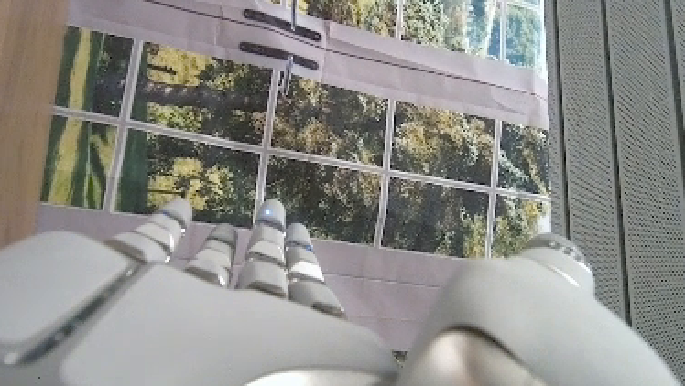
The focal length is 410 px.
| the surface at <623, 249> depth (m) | 1.368 |
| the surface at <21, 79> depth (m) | 0.420 |
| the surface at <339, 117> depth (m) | 0.658 |
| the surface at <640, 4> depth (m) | 1.401 |
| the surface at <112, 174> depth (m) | 0.545 |
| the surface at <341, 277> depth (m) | 0.651 |
